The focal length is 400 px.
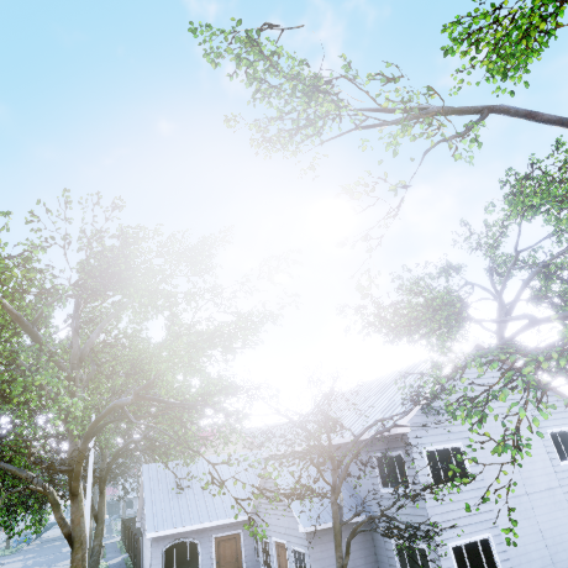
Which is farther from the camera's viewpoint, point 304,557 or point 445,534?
point 304,557

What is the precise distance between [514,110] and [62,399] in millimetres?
12333

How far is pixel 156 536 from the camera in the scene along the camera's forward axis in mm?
20608

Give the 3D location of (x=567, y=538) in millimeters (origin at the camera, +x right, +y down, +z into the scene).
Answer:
(10875, 9760, 16407)

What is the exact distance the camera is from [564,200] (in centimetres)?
1048

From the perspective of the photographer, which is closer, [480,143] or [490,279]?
[480,143]

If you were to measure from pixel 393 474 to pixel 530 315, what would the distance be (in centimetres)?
907

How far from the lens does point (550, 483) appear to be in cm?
1724

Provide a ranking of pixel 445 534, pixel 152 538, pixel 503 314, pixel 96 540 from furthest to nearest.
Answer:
pixel 503 314, pixel 96 540, pixel 152 538, pixel 445 534

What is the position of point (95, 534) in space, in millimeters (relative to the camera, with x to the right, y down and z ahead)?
(-12013, 15697, 25320)

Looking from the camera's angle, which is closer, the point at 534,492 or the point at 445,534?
the point at 445,534

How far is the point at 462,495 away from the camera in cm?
1537

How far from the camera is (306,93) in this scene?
9889 mm

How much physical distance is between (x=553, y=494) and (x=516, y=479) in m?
1.87

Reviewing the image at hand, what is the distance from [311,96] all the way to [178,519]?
21900mm

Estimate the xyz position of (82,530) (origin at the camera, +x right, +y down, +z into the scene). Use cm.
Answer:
(-609, 732, 1195)

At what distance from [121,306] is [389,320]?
9.53 meters

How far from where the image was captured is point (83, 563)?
11.7 meters

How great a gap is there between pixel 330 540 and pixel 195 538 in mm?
9016

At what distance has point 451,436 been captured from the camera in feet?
53.4

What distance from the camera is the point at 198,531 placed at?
2187 centimetres

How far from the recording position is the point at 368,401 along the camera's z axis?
21.2 metres

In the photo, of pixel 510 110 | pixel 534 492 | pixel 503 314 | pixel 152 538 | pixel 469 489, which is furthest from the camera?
pixel 503 314
